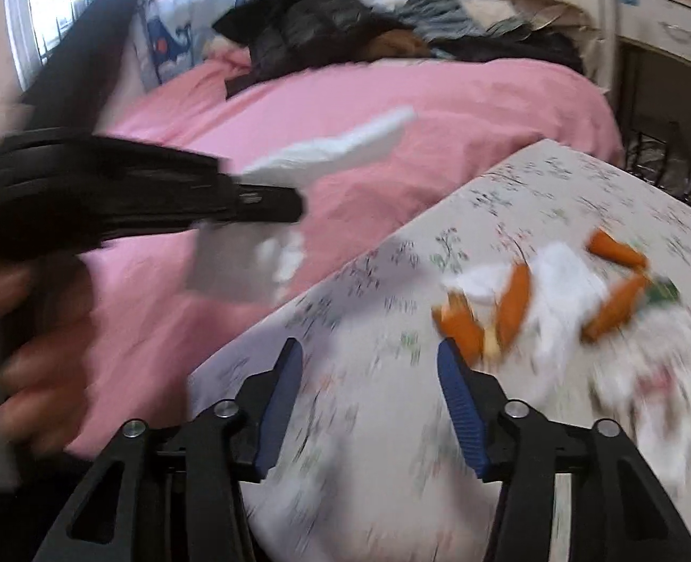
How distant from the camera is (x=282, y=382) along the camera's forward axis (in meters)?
0.10

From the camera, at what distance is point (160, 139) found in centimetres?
59.6

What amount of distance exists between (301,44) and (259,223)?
764 mm

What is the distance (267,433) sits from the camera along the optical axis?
8.0 cm

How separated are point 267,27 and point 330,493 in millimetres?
1157

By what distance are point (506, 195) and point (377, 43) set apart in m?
0.68

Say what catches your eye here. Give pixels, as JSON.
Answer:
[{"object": "tissue", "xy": [339, 154]}]

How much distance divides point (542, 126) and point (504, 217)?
0.792 feet

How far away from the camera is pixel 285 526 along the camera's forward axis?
137 mm

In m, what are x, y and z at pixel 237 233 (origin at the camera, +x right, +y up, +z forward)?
(-0.053, 0.023, 0.153)

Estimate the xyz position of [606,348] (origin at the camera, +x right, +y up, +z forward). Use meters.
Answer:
(0.173, -0.049, 0.165)

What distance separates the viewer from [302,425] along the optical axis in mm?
177

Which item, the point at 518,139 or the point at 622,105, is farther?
the point at 622,105

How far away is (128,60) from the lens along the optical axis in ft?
2.75

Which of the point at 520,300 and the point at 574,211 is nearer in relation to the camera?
the point at 520,300

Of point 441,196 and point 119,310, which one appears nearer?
point 119,310

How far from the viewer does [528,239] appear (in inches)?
9.74

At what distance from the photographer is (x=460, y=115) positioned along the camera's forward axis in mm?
353
